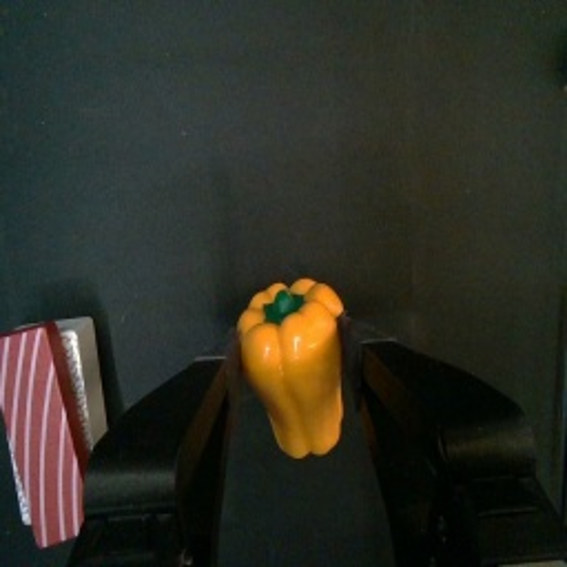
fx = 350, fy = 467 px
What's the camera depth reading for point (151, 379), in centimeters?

18.0

